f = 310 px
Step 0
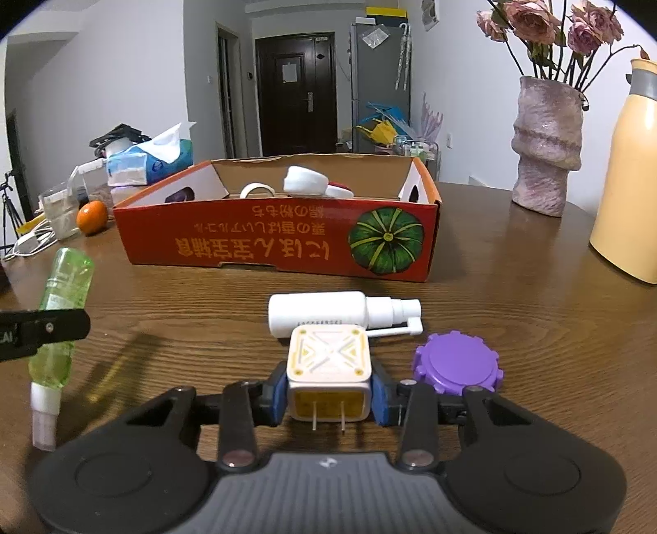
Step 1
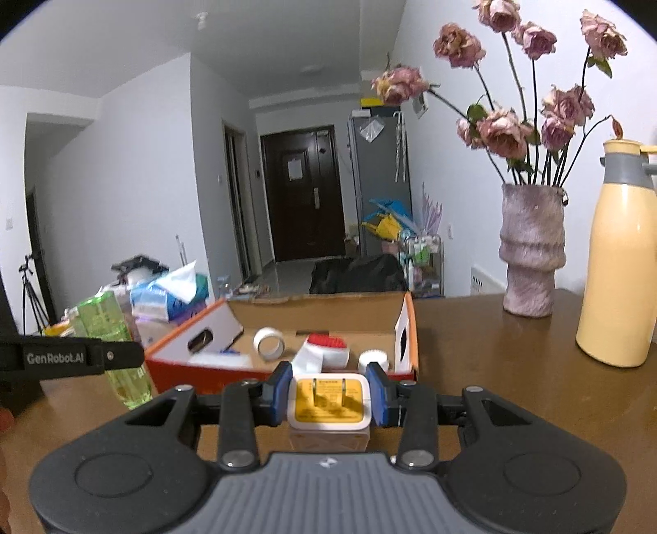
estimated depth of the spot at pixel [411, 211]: 2905 mm.
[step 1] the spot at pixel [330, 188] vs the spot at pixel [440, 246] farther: The spot at pixel [330, 188].
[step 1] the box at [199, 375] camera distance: 315 mm.
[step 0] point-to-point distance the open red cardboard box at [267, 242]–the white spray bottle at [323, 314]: 104 mm.
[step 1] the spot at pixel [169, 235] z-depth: 2621 mm.
